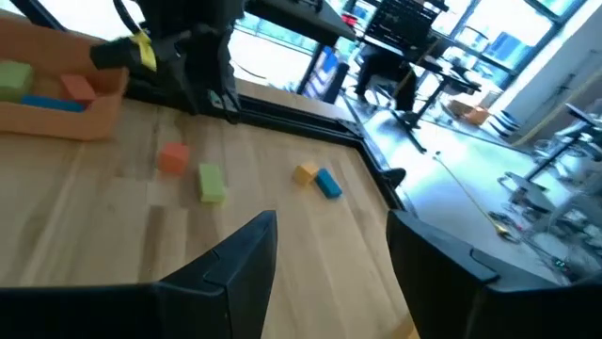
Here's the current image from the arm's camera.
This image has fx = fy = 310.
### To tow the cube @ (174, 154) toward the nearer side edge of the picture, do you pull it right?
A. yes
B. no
B

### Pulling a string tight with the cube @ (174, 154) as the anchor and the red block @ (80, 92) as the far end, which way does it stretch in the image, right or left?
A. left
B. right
A

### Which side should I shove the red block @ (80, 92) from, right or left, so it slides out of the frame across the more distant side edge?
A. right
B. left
B

